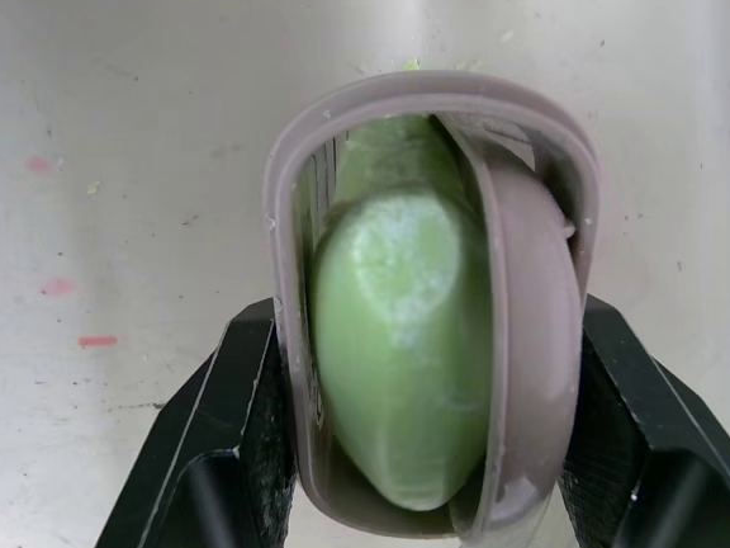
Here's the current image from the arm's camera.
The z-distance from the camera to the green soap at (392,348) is 0.059 m.
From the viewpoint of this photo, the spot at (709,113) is 0.142 m away.
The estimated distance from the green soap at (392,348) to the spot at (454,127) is 0.032 m.
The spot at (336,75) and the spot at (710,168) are 0.111 m apart.
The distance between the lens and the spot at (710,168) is 0.144 m.
